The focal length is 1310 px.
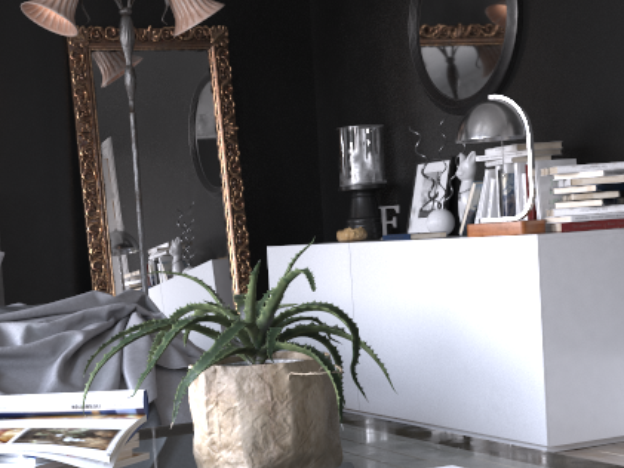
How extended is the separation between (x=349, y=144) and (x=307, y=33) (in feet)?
3.84

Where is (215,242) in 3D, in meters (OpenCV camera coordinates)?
(-0.56, 0.05, 7.66)

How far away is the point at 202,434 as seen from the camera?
2.10 m

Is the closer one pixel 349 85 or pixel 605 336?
pixel 605 336

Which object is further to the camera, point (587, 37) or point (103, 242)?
point (103, 242)

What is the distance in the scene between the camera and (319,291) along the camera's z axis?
22.5 feet

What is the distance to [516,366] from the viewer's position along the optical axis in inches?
213

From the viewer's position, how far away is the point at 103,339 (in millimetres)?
4717

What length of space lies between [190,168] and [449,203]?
5.24ft

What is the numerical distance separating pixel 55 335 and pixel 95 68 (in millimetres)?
3147

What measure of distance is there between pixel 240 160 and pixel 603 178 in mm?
2935

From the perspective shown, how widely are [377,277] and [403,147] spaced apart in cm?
119

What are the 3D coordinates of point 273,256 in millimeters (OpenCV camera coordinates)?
(-216, 128, 7308)

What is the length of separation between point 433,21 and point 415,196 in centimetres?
91

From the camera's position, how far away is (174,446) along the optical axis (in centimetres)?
250

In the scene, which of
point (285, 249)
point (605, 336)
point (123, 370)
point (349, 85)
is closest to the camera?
point (123, 370)

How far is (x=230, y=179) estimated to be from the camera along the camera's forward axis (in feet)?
25.4

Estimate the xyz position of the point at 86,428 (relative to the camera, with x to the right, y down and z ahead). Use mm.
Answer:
(-372, 322, 2135)

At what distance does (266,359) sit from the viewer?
2.15 meters

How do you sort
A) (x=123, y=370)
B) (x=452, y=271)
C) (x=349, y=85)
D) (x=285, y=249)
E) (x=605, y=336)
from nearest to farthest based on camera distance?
(x=123, y=370) → (x=605, y=336) → (x=452, y=271) → (x=285, y=249) → (x=349, y=85)

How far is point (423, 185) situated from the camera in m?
7.06

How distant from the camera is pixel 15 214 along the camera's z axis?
23.8 ft

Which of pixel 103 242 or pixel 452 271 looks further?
pixel 103 242
